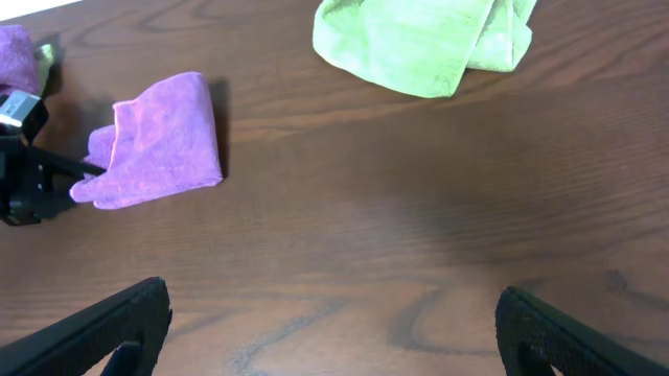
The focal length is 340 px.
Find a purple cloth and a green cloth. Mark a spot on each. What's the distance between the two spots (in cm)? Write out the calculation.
Purple cloth: pixel (154, 150), depth: about 35.9 cm
Green cloth: pixel (408, 43), depth: about 36.0 cm
Gap across the image: about 29.4 cm
Depth gap = 36.0 - 35.9 = 0.1 cm
Total distance = sqrt(gap across the image^2 + depth gap^2) = sqrt(29.4^2 + 0.1^2) = 29.4 cm
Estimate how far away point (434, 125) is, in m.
0.34
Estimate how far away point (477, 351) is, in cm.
25.7
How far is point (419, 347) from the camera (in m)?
0.27
